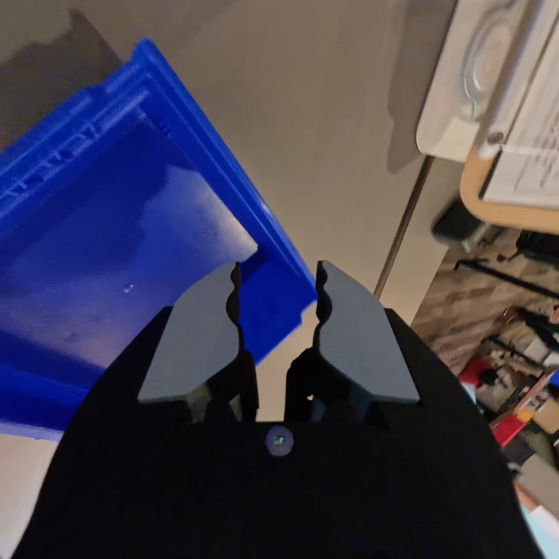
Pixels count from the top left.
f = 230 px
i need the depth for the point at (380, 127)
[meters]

0.288

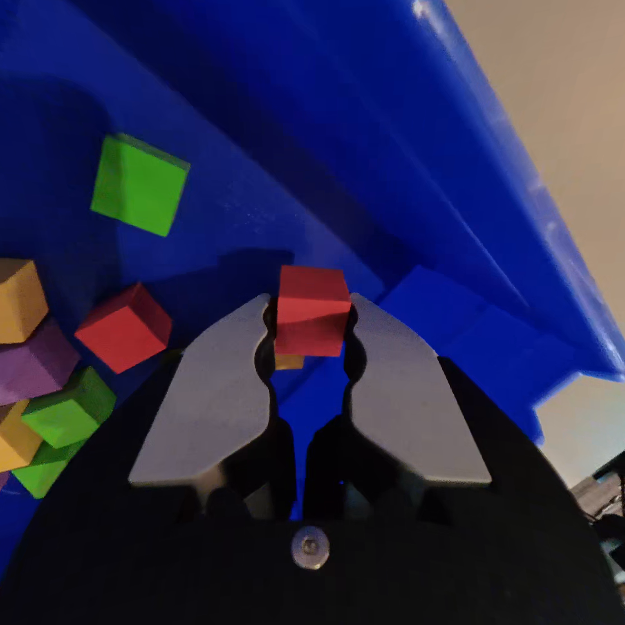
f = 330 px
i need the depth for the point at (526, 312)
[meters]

0.121

